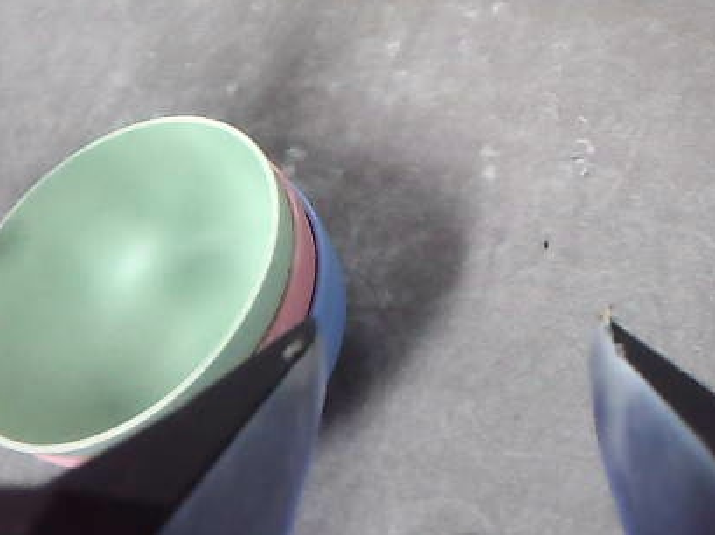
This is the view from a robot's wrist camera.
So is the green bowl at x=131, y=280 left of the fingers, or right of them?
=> left
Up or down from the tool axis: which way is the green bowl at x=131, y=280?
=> down
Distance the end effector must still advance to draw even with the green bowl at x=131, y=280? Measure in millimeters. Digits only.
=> 236
